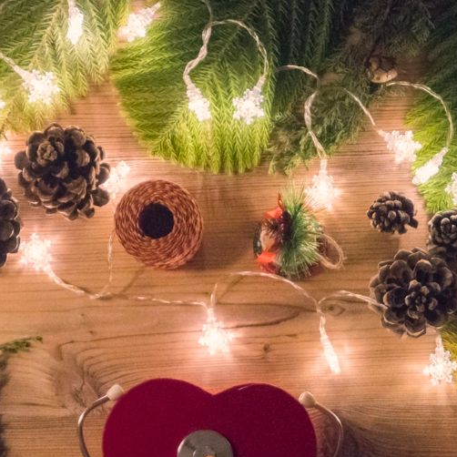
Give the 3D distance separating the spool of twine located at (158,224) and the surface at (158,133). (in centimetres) 8.2cm
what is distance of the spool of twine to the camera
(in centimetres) 63.0cm
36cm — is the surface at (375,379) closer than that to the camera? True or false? False
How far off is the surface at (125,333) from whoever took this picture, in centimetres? 66.1cm
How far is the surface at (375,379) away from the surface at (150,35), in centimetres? 35.3cm
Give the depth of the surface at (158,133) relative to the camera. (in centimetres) 64.5cm
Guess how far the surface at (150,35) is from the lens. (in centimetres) 63.8cm
